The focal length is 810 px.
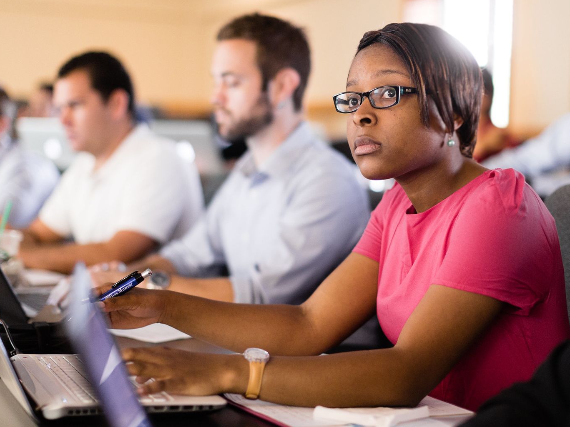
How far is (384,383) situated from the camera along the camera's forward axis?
102 centimetres

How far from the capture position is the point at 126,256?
2.46 metres

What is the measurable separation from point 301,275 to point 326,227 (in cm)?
13

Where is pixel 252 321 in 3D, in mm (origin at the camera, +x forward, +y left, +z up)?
(1345, 53, -179)

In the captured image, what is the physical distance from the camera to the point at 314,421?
3.06ft

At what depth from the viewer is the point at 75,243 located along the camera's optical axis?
2.60 metres

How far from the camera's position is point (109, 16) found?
895cm

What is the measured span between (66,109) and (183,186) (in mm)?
495

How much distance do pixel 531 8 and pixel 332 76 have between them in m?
2.23

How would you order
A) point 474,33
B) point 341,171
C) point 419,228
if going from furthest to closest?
point 474,33 → point 341,171 → point 419,228

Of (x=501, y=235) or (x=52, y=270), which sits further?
(x=52, y=270)

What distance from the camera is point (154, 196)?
260 centimetres

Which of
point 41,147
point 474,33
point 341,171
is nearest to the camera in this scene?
point 341,171

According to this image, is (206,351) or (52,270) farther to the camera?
(52,270)

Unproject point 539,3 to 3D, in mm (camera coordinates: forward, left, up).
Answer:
(5150, -1635, 1349)

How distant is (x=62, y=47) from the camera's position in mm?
8791

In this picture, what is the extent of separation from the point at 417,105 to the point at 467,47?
151 mm

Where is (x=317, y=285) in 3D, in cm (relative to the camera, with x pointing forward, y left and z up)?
(195, -8, -17)

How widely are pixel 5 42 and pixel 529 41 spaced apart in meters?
5.58

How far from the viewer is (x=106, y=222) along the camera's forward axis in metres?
2.76

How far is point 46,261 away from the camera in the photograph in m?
2.33

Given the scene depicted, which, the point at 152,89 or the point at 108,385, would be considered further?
the point at 152,89

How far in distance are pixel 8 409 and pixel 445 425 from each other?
533mm
